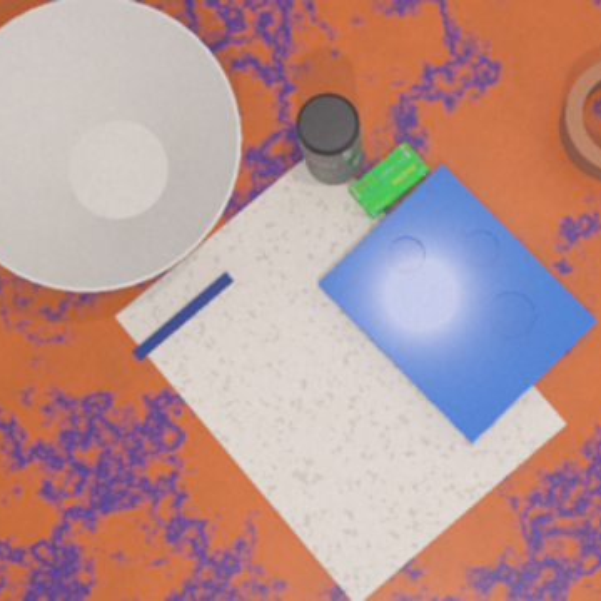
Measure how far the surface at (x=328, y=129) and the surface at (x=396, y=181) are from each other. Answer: 132 mm
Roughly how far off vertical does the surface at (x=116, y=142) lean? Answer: 90 degrees
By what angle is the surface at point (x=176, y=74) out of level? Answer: 56 degrees
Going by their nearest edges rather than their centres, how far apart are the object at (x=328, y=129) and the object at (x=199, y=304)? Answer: 117 mm
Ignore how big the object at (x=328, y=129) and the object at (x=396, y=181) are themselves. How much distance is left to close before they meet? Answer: 6 mm
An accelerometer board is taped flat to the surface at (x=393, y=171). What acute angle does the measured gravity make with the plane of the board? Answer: 90 degrees
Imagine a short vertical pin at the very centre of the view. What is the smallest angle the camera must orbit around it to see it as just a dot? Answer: 7 degrees
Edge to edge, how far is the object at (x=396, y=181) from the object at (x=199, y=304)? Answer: 132 mm
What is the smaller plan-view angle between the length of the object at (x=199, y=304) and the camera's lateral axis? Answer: 41 degrees
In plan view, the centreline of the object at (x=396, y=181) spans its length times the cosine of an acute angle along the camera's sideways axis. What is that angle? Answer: 40 degrees
